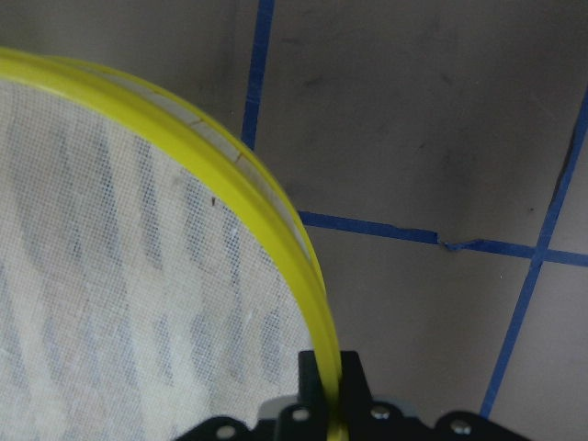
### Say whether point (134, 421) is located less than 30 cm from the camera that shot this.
Yes

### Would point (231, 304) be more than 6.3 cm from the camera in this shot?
Yes

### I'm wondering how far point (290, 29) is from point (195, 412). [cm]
I'd say 23.3 cm.

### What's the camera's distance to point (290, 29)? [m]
0.281 m from the camera.

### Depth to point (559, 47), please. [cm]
29.0 cm from the camera.

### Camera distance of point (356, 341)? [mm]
Roughly 347 mm from the viewpoint.

